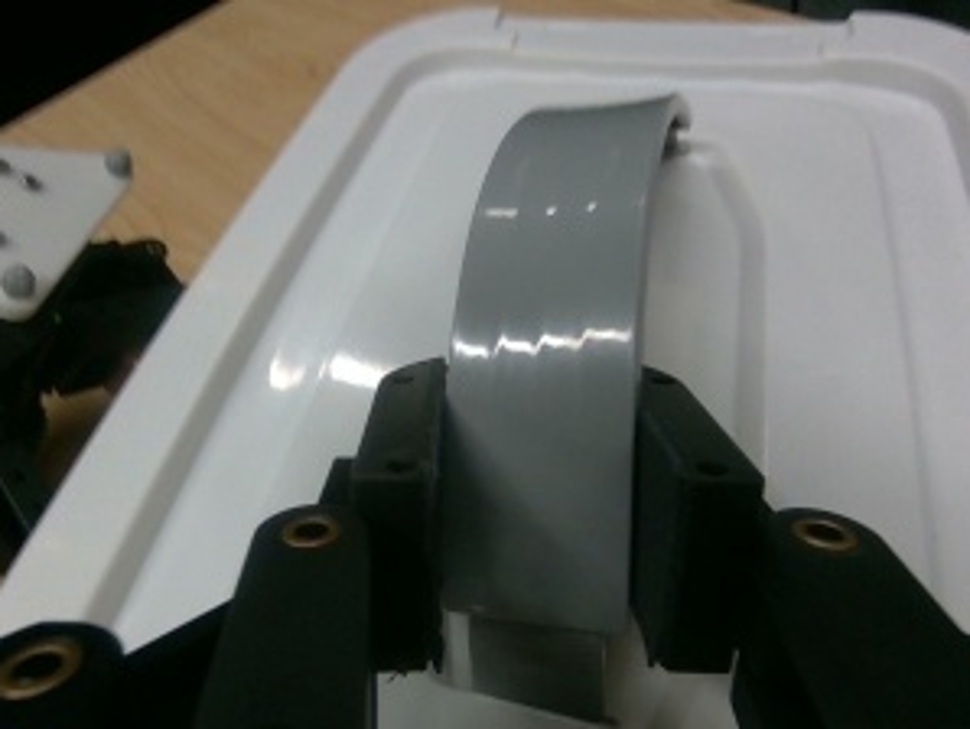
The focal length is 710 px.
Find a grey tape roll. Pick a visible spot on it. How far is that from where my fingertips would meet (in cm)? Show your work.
Where the fingertips would meet: pixel (510, 431), depth: about 11.2 cm
Grey tape roll: pixel (538, 431), depth: about 9.0 cm
Forward = object depth - fingertip depth = 9.0 - 11.2 = -2.2 cm
Right of the fingertips: about 0.2 cm
Down from the fingertips: about -0.1 cm
Distance = sqrt(forward^2 + right^2 + down^2) = sqrt((-2.2)^2 + 0.2^2 + (-0.1)^2) = 2.2 cm
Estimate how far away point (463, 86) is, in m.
0.224
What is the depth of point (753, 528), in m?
0.072
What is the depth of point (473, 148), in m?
0.205
